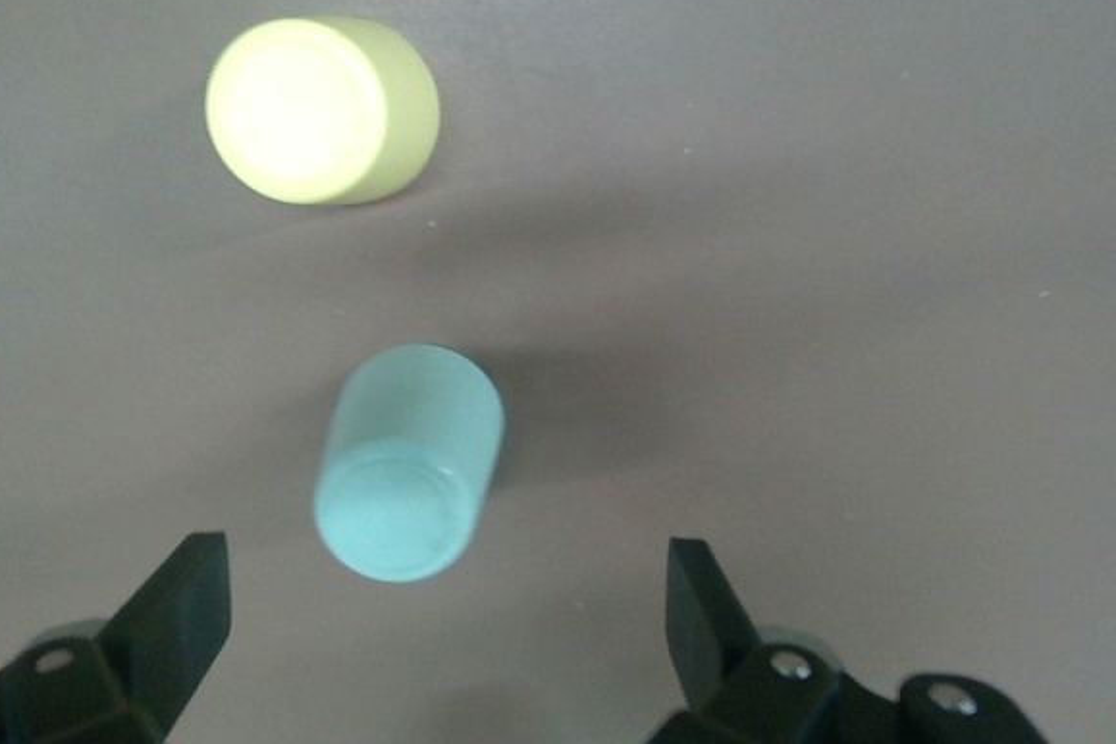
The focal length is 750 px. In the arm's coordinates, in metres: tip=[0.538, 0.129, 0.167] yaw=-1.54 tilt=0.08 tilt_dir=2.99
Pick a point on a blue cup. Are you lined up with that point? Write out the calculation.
Blue cup: at (415, 434)
Going straight down, the gripper lands at: (481, 343)
Offset right in the image: about -0.021 m
Offset up in the image: about -0.013 m
Image right, in the arm's axes = (cos(yaw), sin(yaw)) = (cos(-1.54), sin(-1.54)) = (0.031, -1.000)
Image up, in the arm's axes = (-sin(yaw), cos(yaw)) = (1.000, 0.031)
Move = offset right * image right + offset up * image up = -0.021 * (0.031, -1.000) + (-0.013) * (1.000, 0.031) = (-0.014, 0.021) m
New position = tip + move = (0.538, 0.129) + (-0.014, 0.021) = (0.524, 0.150) m
Distance to move = sqrt((-0.014)^2 + 0.021^2) = 0.025 m
Lined up (within 0.02 m)? 0.025 >= 0.02, so no
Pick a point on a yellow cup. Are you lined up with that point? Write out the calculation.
Yellow cup: at (320, 106)
Going straight down, the gripper lands at: (481, 343)
Offset right in the image: about -0.045 m
Offset up in the image: about 0.100 m
Image right, in the arm's axes = (cos(yaw), sin(yaw)) = (cos(-1.54), sin(-1.54)) = (0.031, -1.000)
Image up, in the arm's axes = (-sin(yaw), cos(yaw)) = (1.000, 0.031)
Move = offset right * image right + offset up * image up = -0.045 * (0.031, -1.000) + 0.100 * (1.000, 0.031) = (0.099, 0.048) m
New position = tip + move = (0.538, 0.129) + (0.099, 0.048) = (0.637, 0.177) m
Distance to move = sqrt(0.099^2 + 0.048^2) = 0.110 m
Lined up (within 0.02 m)? 0.110 >= 0.02, so no
